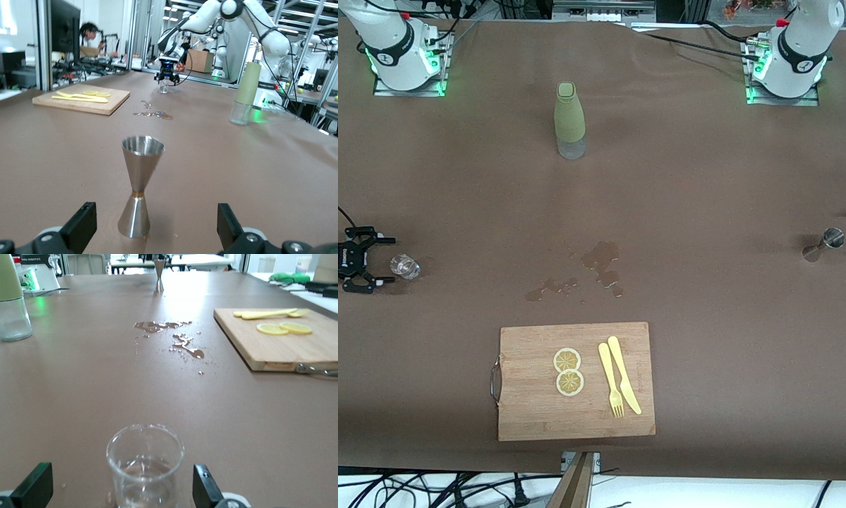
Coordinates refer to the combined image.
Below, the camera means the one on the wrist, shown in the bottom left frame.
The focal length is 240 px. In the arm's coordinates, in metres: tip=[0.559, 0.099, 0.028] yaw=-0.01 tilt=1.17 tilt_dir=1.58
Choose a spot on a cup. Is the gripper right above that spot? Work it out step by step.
Cup: at (145, 477)
Where the gripper would land: (128, 499)
Error right in the picture ≈ 0.014 m
Error up in the picture ≈ 0.021 m
Picture right, in the arm's axes = (cos(yaw), sin(yaw)) = (cos(-0.01), sin(-0.01)) = (1.000, -0.010)
Picture up, in the arm's axes = (-sin(yaw), cos(yaw)) = (0.010, 1.000)
Move = error right · picture right + error up · picture up = 0.014 · (1.000, -0.010) + 0.021 · (0.010, 1.000) = (0.014, 0.021) m
Target = tip + move = (0.559, 0.099) + (0.014, 0.021) = (0.573, 0.120) m
Distance to move = √(0.014² + 0.021²) = 0.025 m
Lined up (within 0.02 m)? 0.025 ≥ 0.02, so no
